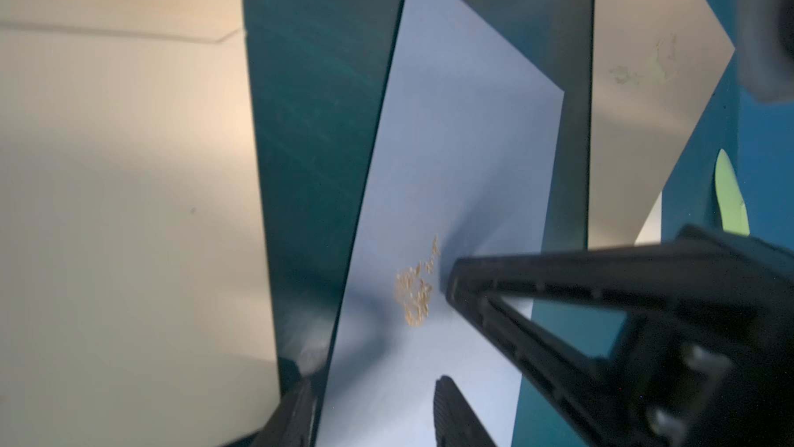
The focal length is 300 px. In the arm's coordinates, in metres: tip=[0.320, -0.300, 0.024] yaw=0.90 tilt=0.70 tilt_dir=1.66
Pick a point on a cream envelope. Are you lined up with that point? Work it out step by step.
Cream envelope: pixel (90, 182)
Where the gripper would land if it went straight down: (357, 364)
Error right in the picture ≈ -0.069 m
Error up in the picture ≈ 0.058 m
Picture right, in the arm's axes = (cos(yaw), sin(yaw)) = (cos(0.90), sin(0.90)) = (0.622, 0.783)
Picture up, in the arm's axes = (-sin(yaw), cos(yaw)) = (-0.783, 0.622)
Move = error right · picture right + error up · picture up = -0.069 · (0.622, 0.783) + 0.058 · (-0.783, 0.622) = (-0.088, -0.018) m
New position = tip + move = (0.320, -0.300) + (-0.088, -0.018) = (0.232, -0.318) m
Distance to move = √((-0.088)² + (-0.018)²) = 0.090 m
Lined up (within 0.02 m)? 0.090 ≥ 0.02, so no
